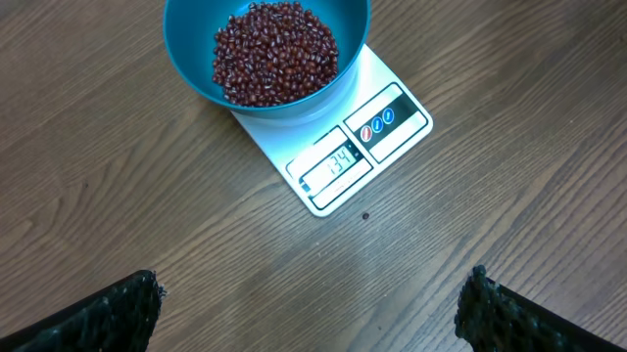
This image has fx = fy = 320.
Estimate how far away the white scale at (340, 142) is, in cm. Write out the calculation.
Actual size ≈ 15.0 cm
Opposite edges: (276, 167), (393, 73)
Apparent size = √((393 - 276)² + (167 - 73)²) = 150 px
Depth = focal length × actual size / apparent size = 320 × 15.0 / 150 = 32.0 cm
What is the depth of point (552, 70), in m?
0.333
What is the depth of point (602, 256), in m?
0.294
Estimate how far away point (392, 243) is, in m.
0.307
